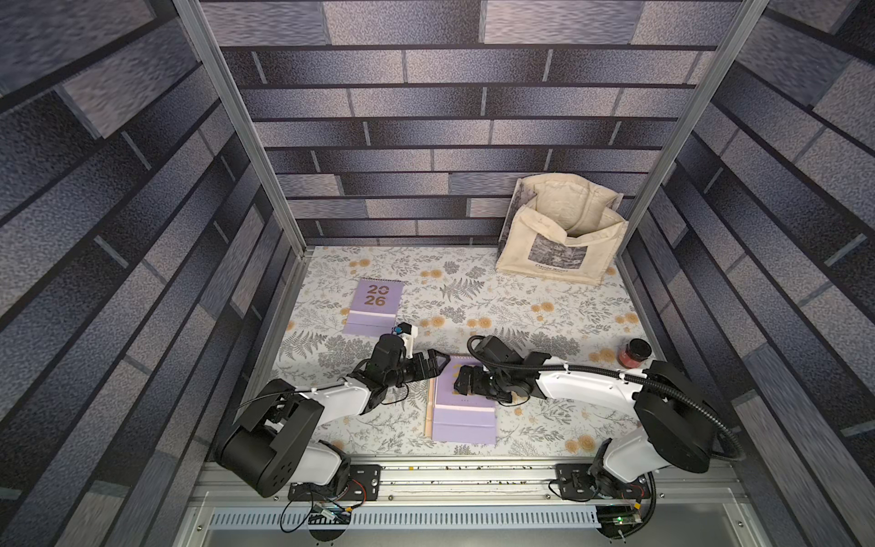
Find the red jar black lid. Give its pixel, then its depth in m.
(636, 350), 0.921 m
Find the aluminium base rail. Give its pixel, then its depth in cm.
(525, 497), 74.6 cm
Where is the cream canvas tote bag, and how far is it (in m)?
(568, 228), 1.135 m
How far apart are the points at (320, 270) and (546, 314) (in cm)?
78.6
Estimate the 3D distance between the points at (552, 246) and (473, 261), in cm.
28.1
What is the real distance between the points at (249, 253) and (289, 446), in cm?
69.0
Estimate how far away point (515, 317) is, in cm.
104.7
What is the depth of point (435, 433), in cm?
80.7
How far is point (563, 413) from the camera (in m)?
0.860
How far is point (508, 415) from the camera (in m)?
0.856
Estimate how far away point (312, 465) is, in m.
0.566
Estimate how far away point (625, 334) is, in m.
1.002
